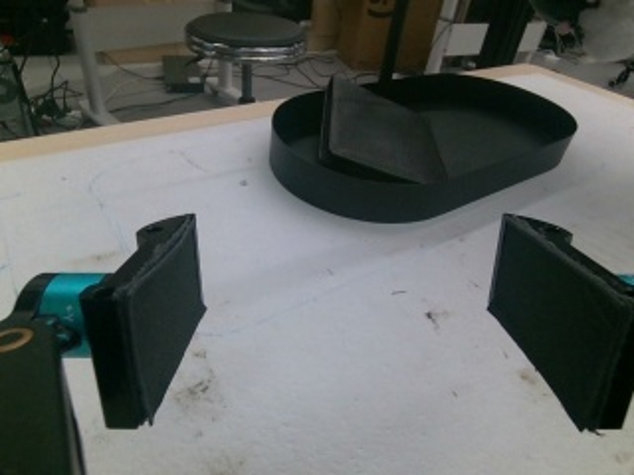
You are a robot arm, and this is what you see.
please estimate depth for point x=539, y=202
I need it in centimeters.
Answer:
32.8
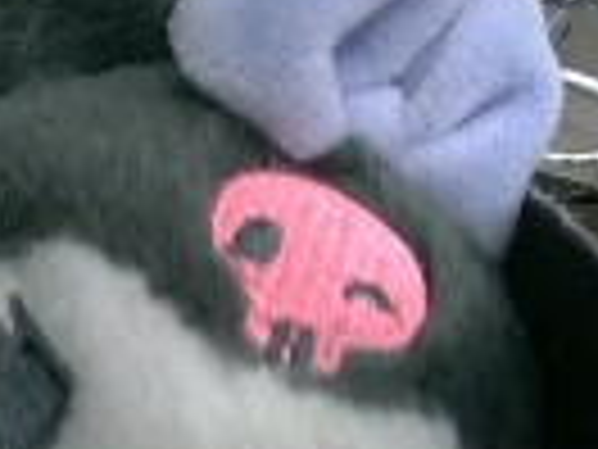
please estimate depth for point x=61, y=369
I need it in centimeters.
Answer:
8.0
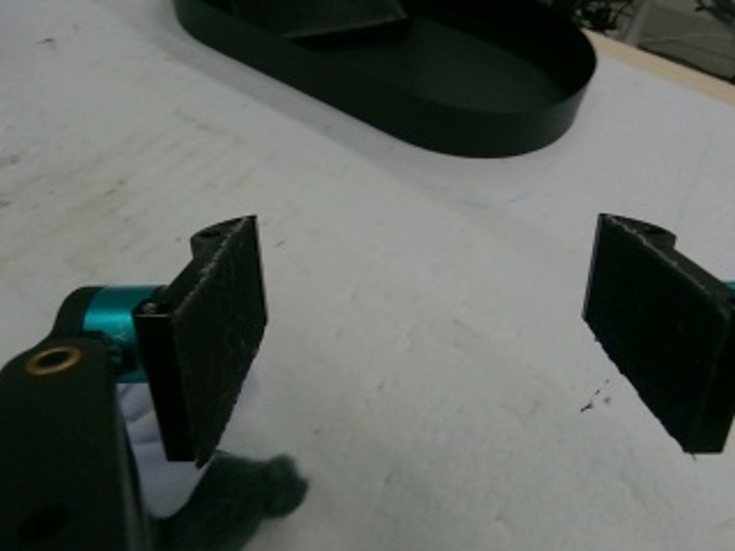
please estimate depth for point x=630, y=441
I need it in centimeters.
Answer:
17.6
